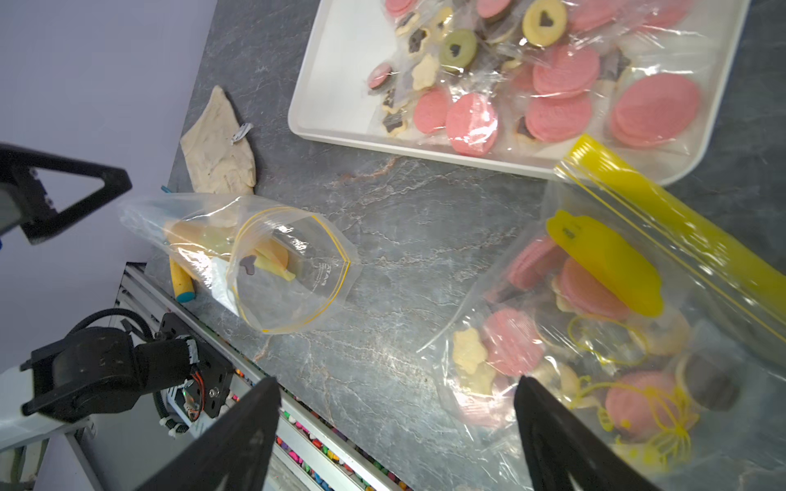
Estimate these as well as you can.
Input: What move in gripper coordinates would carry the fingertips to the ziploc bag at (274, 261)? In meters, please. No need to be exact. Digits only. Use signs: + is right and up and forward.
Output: -0.15, -0.09, 0.23
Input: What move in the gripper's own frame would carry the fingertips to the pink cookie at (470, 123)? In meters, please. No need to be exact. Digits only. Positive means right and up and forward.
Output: 0.06, 0.07, 0.18
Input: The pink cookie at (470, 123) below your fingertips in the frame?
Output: no
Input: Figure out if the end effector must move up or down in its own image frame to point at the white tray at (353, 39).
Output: up
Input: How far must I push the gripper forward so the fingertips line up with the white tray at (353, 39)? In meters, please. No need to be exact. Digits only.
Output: 0.35
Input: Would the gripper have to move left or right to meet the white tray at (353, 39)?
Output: left
